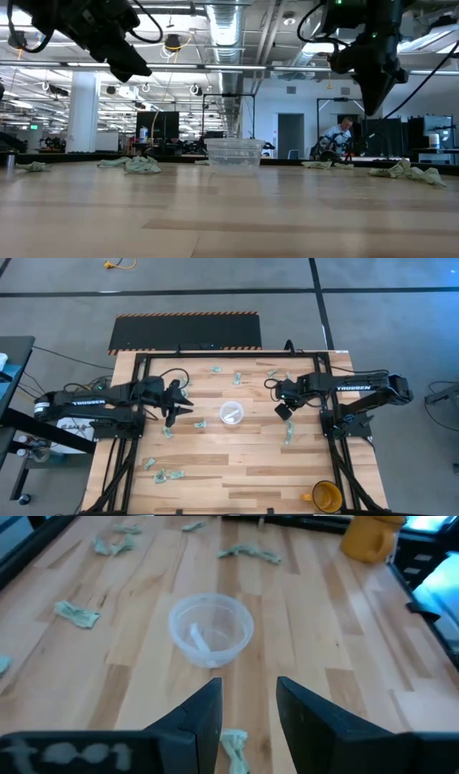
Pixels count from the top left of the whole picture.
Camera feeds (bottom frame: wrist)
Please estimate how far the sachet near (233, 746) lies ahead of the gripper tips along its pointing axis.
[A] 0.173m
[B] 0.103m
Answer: B
